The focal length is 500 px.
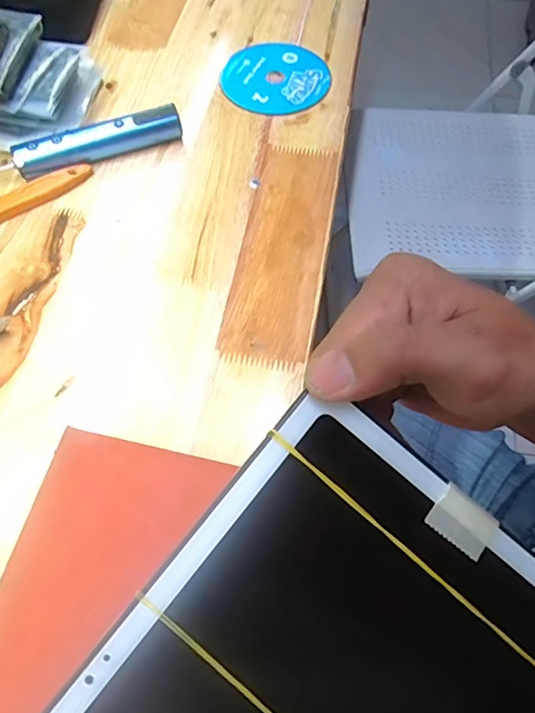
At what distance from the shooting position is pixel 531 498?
0.488 metres

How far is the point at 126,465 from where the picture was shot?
0.338m

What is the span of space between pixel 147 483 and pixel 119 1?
0.566 m

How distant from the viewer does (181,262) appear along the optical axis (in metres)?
0.420

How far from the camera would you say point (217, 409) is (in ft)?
1.192

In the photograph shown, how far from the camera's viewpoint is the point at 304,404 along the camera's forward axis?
18.1 centimetres

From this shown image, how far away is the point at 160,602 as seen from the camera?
162mm

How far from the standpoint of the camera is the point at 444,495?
0.181 metres

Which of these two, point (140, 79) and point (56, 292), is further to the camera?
point (140, 79)

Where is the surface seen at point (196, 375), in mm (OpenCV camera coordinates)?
(-53, 14, 375)

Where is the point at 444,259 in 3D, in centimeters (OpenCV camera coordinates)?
(27.2, -14.8, 76.7)

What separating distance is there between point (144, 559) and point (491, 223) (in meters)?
0.746

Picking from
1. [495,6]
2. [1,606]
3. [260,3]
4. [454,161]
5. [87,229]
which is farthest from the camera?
[495,6]

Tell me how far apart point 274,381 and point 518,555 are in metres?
0.216

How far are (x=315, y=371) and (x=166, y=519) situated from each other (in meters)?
0.191

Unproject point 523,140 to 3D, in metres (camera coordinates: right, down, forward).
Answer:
(0.461, -0.388, 0.898)

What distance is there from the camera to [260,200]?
452 millimetres

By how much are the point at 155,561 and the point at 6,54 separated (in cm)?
44.1

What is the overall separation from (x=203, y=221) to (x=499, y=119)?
74.2 centimetres

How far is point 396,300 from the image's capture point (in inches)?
7.33

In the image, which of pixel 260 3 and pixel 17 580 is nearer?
pixel 17 580

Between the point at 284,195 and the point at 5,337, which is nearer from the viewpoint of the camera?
the point at 5,337

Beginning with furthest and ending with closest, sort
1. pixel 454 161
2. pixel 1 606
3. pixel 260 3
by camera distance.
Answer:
pixel 454 161 → pixel 260 3 → pixel 1 606
